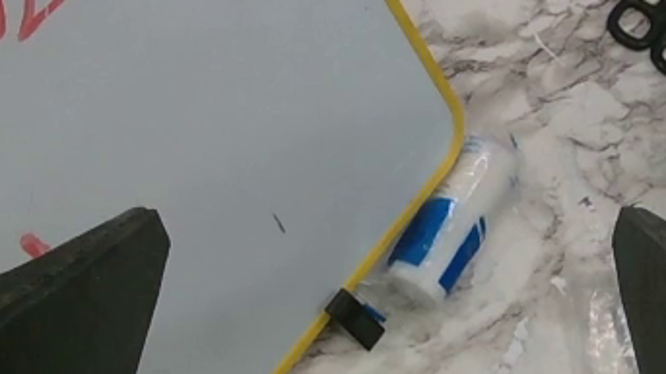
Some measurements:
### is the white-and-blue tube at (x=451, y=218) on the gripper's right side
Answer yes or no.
Yes.

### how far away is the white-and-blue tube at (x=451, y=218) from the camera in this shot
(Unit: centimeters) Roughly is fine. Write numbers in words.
Thirty-six centimetres.

